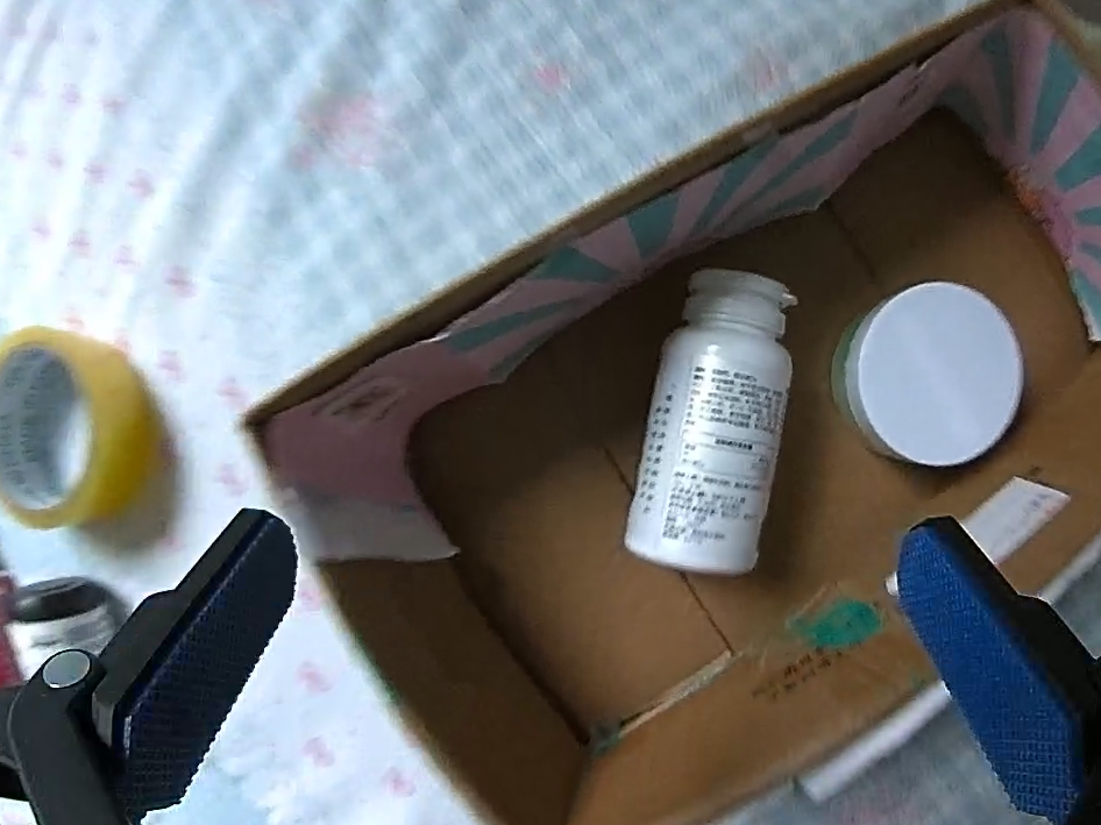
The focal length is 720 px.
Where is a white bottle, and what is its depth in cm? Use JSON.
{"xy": [718, 398], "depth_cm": 24.1}
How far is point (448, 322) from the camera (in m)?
0.205
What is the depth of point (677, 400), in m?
0.247
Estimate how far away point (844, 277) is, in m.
0.289
